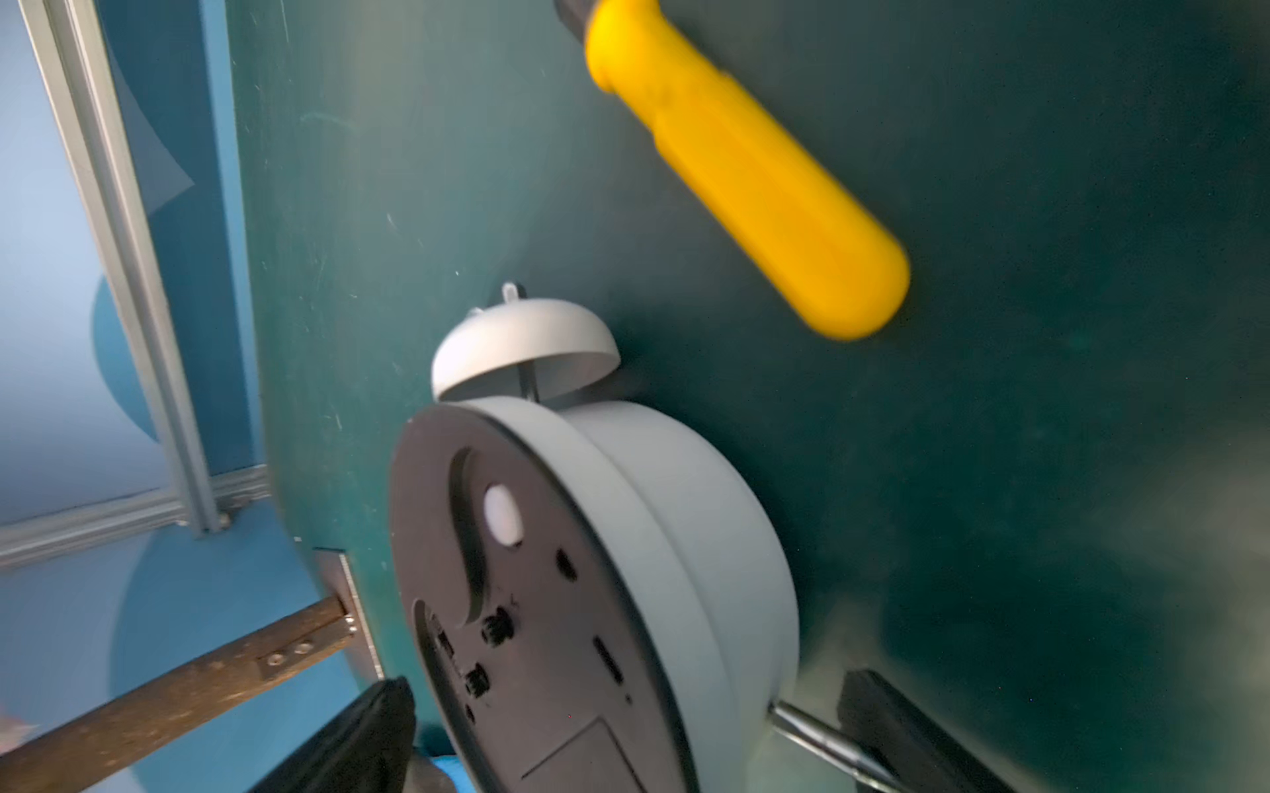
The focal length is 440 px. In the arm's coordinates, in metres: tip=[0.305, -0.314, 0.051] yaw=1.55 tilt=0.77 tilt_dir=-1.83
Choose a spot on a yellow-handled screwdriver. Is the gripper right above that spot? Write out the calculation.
Yellow-handled screwdriver: pixel (827, 254)
Spot straight below the gripper: (727, 585)
Error right in the picture ≈ 0.022 m
Error up in the picture ≈ 0.079 m
Picture right, in the arm's axes = (cos(yaw), sin(yaw)) = (cos(1.55), sin(1.55)) = (0.021, 1.000)
Picture up, in the arm's axes = (-sin(yaw), cos(yaw)) = (-1.000, 0.021)
Move = error right × picture right + error up × picture up = 0.022 × (0.021, 1.000) + 0.079 × (-1.000, 0.021) = (-0.079, 0.024) m
Goal = tip + move = (0.305, -0.314) + (-0.079, 0.024) = (0.226, -0.290) m
Length of the move = √((-0.079)² + 0.024²) = 0.083 m
Lined up (within 0.02 m)? 0.083 ≥ 0.02, so no
